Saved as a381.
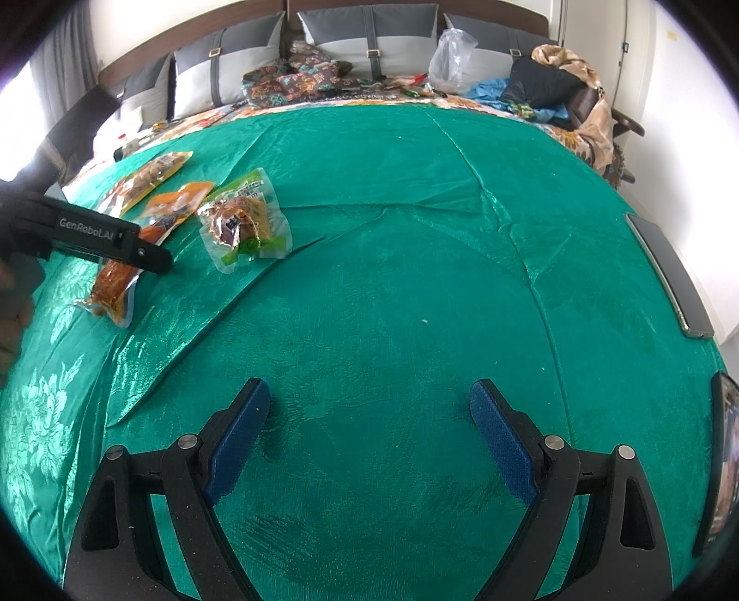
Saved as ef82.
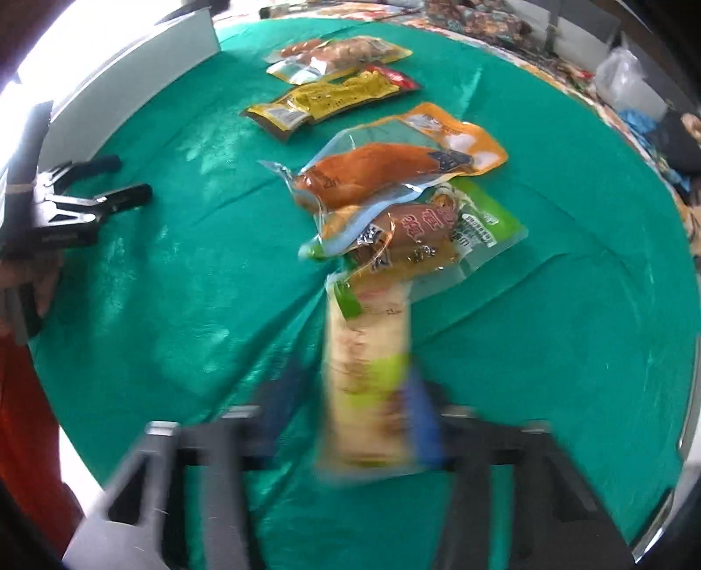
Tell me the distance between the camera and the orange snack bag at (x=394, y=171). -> 14.8 centimetres
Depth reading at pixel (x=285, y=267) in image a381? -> 16.6 centimetres
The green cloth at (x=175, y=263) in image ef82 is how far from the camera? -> 14.7 centimetres
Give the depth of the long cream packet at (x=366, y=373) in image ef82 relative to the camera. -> 11.2 centimetres
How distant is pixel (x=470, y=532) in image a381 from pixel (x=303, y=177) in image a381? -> 27.6 centimetres
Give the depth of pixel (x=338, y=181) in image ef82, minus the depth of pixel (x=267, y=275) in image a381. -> -2.3 centimetres
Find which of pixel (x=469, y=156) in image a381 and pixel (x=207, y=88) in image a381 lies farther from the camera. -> pixel (x=207, y=88) in image a381
